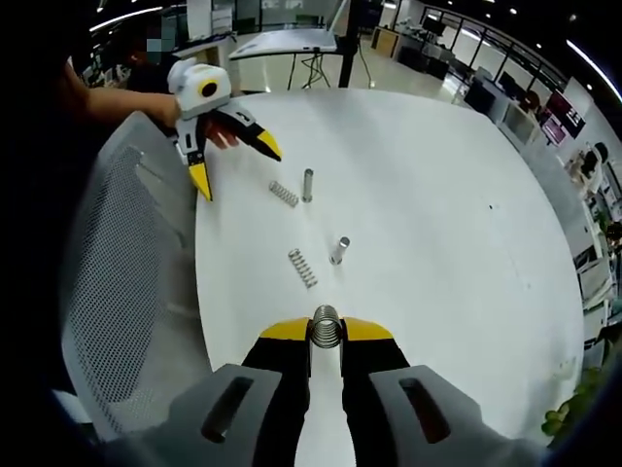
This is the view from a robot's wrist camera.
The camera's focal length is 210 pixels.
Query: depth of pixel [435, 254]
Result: 28.5 centimeters.
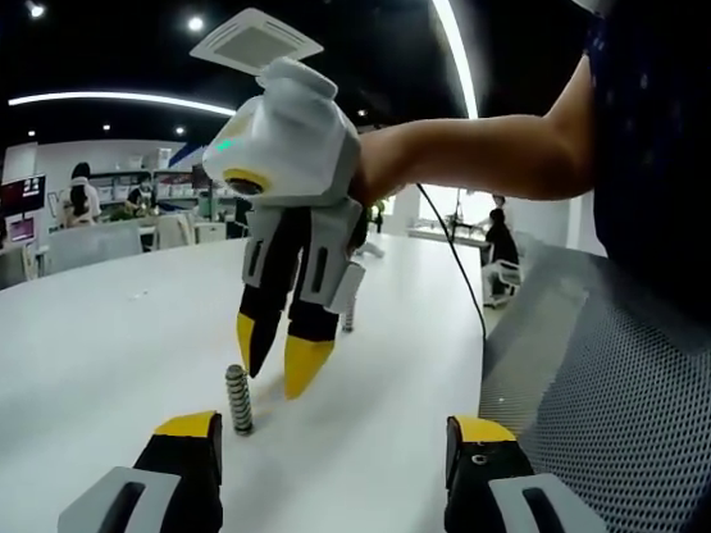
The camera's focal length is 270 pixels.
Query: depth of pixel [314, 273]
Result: 15.9 centimeters.
